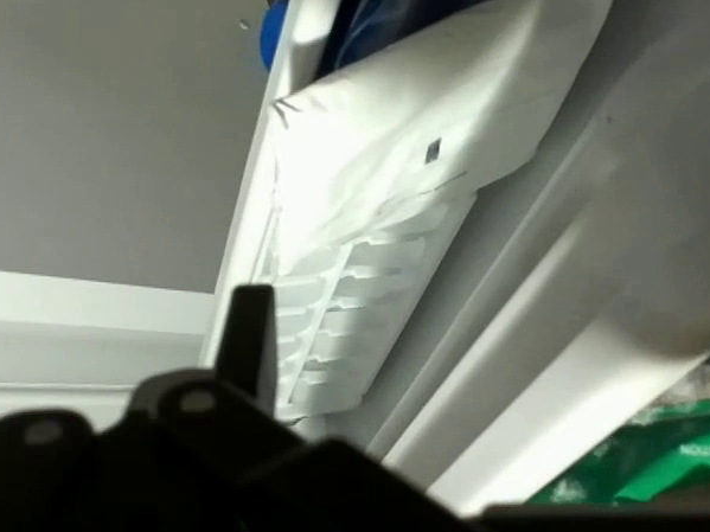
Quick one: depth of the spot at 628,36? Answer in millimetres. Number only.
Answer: 372
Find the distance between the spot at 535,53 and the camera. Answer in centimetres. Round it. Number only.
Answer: 32
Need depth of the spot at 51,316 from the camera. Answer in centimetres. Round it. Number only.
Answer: 69
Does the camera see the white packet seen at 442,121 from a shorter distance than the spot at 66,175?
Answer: yes
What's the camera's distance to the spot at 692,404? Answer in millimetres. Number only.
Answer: 207
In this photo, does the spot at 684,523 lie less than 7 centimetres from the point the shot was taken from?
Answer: no
